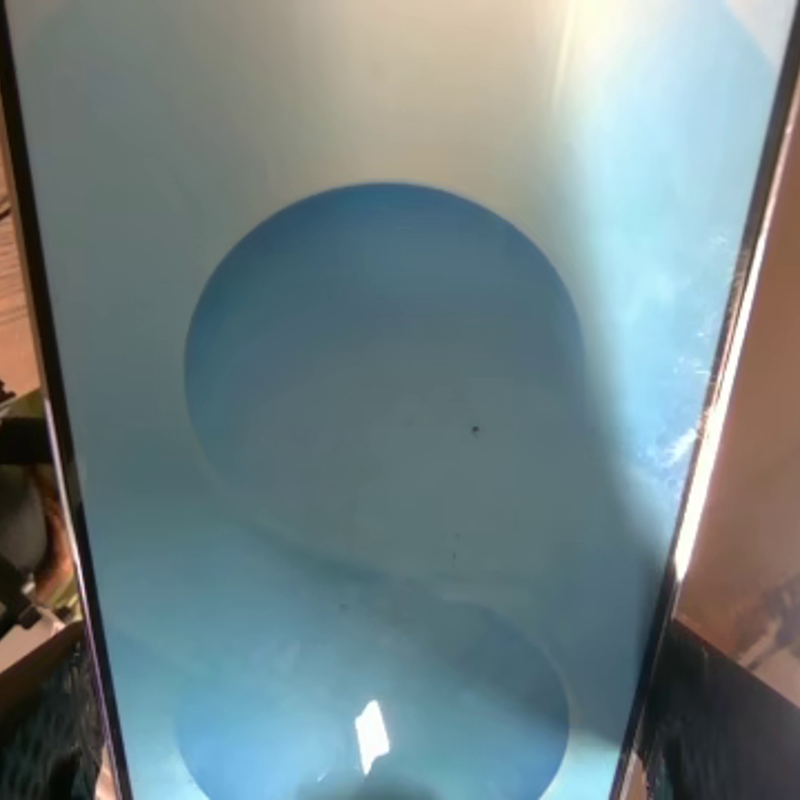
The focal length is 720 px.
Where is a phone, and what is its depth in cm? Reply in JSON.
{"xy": [394, 210], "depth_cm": 7.1}
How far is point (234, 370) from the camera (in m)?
0.078
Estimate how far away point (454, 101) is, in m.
0.067
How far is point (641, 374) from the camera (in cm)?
7.7
